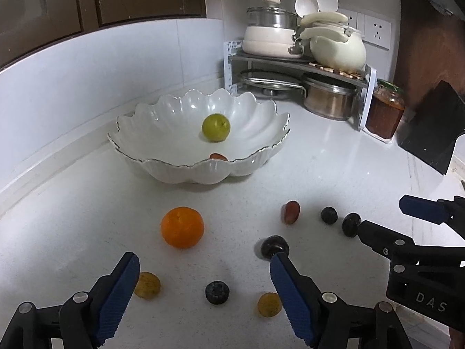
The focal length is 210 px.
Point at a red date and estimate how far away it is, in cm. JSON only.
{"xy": [291, 211], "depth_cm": 23.3}
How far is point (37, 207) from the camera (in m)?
0.29
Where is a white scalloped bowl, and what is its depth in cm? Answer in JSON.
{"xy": [252, 127], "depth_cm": 37.3}
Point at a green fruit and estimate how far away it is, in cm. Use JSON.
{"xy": [216, 128], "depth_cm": 35.1}
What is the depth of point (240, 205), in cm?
26.4
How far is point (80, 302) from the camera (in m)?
0.06
